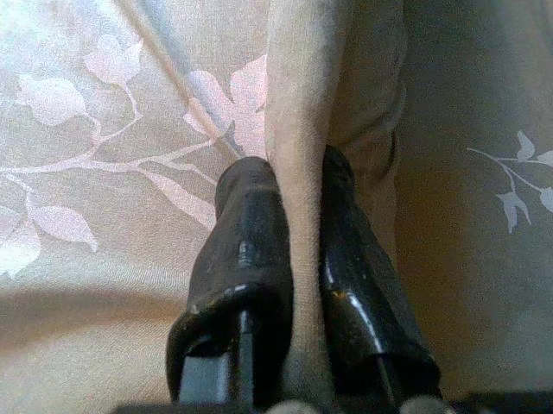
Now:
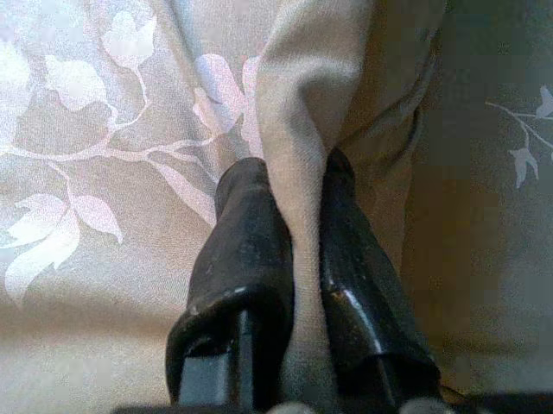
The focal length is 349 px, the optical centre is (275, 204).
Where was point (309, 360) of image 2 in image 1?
moved
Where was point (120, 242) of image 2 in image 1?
moved
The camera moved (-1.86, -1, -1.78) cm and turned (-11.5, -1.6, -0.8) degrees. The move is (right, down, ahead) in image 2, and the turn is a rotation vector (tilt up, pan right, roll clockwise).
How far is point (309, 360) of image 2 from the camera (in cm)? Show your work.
In image 1: it moved, so can't triangulate
Estimated depth ~ 5.6 cm
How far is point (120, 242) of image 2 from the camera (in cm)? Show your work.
In image 1: it moved, so can't triangulate
Estimated depth ~ 9.6 cm
